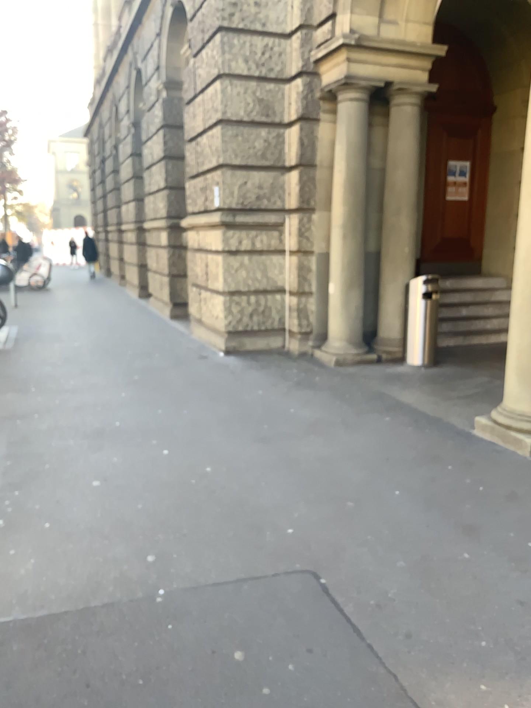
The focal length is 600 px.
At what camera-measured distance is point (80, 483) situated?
11.8 ft

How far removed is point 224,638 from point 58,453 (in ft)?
7.34

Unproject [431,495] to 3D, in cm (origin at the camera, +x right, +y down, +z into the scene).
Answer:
(98, 88, 351)

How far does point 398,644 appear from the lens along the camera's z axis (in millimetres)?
2275

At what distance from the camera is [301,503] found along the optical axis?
3.41 m

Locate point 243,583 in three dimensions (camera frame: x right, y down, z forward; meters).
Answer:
(-0.09, 1.05, 2.64)

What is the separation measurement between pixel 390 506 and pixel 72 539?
1723 millimetres

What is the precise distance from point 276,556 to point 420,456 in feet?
5.26

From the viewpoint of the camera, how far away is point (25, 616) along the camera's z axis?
238 centimetres

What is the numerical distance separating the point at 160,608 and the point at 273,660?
55 cm

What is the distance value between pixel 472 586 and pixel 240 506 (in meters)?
1.30

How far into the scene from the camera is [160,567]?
9.04 feet

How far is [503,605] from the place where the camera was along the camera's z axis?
2.51 metres

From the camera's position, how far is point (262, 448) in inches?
167

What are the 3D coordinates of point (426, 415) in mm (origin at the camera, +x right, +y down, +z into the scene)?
(1333, 567, 4914)

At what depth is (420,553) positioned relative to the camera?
2.90 meters

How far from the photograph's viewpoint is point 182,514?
3258mm
